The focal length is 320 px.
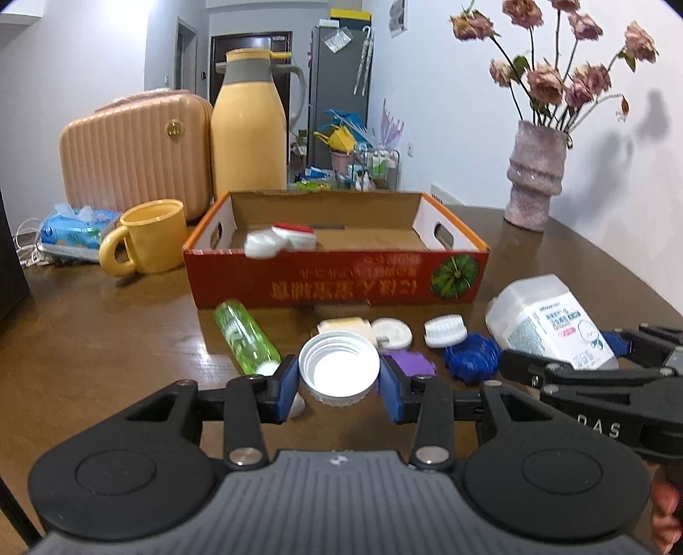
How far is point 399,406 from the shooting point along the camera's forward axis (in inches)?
3.88

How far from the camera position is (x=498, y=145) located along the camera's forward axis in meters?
1.008

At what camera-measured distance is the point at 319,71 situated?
2486 millimetres

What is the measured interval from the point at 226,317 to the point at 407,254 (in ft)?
0.600

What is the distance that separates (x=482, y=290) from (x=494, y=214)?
391 mm

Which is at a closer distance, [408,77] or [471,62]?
[471,62]

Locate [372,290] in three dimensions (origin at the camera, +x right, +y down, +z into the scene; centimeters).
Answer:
(3.4, 0.7, 33.3)

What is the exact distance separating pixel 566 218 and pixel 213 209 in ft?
2.824

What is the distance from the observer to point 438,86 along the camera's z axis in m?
1.380

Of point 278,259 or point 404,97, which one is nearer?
point 278,259

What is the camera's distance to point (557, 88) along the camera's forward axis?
34.6cm

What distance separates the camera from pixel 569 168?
669 mm

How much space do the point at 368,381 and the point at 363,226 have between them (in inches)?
16.39

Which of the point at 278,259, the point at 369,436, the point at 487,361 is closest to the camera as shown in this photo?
the point at 369,436

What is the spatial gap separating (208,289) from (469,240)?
0.997 ft

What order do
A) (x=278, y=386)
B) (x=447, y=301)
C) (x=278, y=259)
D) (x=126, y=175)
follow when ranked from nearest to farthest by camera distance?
(x=278, y=386) < (x=278, y=259) < (x=447, y=301) < (x=126, y=175)

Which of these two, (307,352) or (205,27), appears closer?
(307,352)

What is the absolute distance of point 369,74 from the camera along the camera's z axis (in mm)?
2540

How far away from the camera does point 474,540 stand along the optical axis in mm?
34

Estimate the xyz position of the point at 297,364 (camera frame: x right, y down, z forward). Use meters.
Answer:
(-0.018, 0.034, 0.130)

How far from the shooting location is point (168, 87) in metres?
2.389

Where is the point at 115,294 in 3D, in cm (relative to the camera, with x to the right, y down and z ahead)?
(-28.8, 1.3, 33.5)

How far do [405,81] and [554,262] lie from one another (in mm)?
1843
